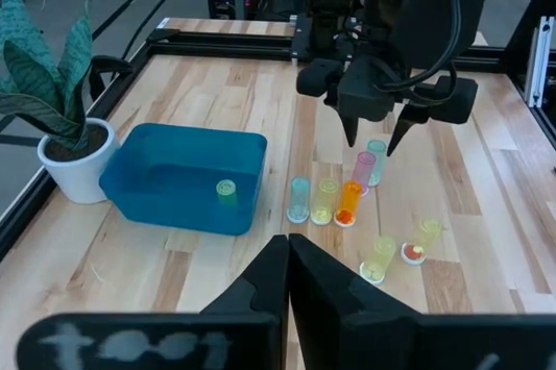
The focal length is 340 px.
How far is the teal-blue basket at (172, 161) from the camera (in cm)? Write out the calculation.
Physical span: about 13.5 cm
Edge pixels: (174, 226), (188, 127)
Span in the image = sqrt((188 - 174)^2 + (226 - 127)^2) = 100 px
Depth = focal length * physical span / span in the image = 340 * 13.5 / 100 = 45.9 cm
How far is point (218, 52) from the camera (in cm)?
71.1
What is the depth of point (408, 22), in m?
0.247
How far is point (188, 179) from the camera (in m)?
0.476
